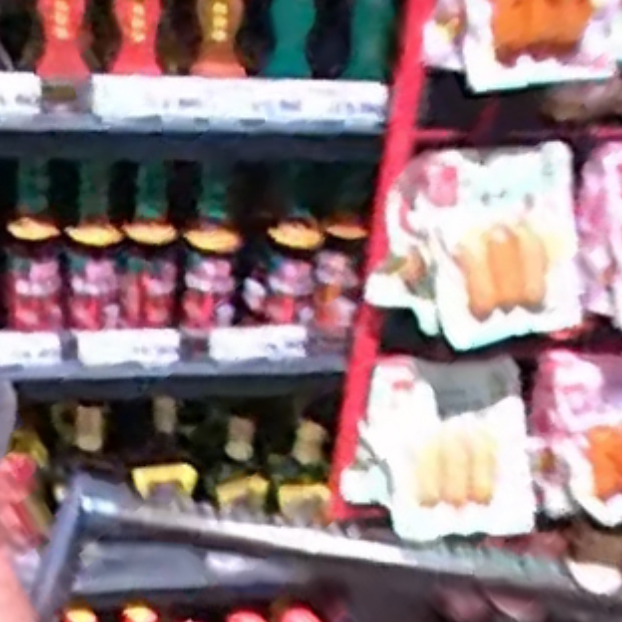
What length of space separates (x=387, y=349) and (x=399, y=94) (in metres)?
0.22

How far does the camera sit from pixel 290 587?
1378 mm

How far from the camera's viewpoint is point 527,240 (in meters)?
0.95

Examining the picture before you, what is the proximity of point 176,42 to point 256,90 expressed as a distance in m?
0.07

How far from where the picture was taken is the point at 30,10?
0.98 metres

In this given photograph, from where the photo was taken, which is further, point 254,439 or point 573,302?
point 254,439

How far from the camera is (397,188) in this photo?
3.222ft

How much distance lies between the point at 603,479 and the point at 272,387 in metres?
0.33

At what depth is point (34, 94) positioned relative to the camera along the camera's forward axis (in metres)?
1.00

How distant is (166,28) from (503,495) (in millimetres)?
479

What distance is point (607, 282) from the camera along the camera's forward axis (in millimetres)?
1021

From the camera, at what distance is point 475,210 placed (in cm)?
92.9

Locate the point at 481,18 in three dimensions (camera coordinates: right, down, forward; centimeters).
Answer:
(11.4, -19.6, 85.2)

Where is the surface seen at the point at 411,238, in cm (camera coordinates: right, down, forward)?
(8.0, -5.7, 99.0)

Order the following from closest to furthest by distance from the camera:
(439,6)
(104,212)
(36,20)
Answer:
(439,6)
(36,20)
(104,212)

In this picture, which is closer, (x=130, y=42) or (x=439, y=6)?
(x=439, y=6)

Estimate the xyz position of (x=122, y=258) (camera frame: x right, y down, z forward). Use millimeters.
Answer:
(-174, -49, 1137)

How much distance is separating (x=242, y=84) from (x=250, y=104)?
21 millimetres

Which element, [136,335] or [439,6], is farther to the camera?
[136,335]

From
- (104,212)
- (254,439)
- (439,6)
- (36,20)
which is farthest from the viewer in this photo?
(254,439)

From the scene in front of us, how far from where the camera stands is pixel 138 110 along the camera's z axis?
1015 mm

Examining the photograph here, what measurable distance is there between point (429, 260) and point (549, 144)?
124 mm

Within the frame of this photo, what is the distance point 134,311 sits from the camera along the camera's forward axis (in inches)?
45.04
